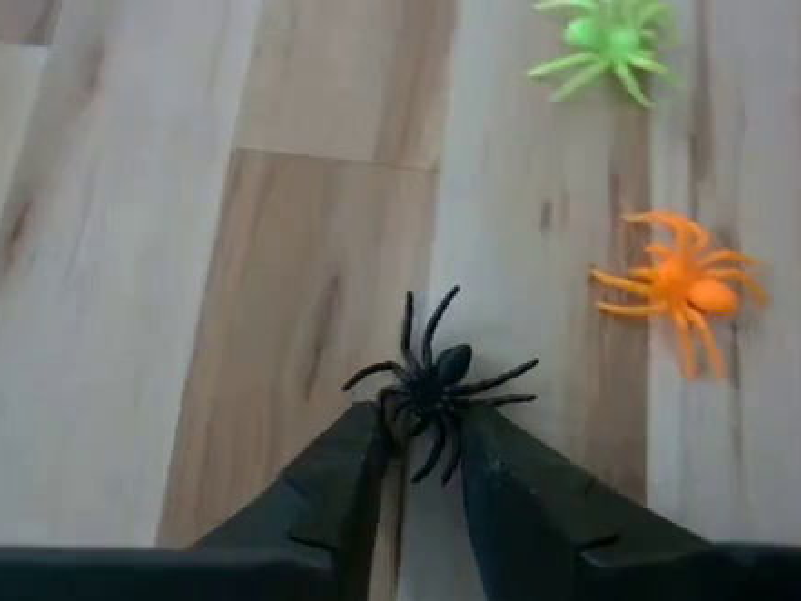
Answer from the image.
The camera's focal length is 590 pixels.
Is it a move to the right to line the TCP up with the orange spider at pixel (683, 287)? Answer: Yep.
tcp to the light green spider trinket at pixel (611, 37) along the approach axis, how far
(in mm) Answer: 20 millimeters.
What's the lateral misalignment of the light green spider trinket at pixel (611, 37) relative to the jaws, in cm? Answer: 3.3 centimeters right.
